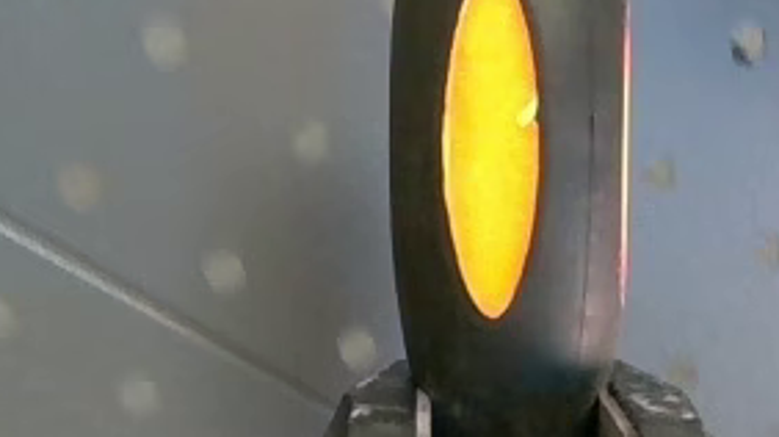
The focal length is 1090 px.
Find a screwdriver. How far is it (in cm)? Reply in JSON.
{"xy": [509, 40], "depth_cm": 10.2}
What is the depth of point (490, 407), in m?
0.110
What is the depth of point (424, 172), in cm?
10.8
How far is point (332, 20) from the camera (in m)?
0.160
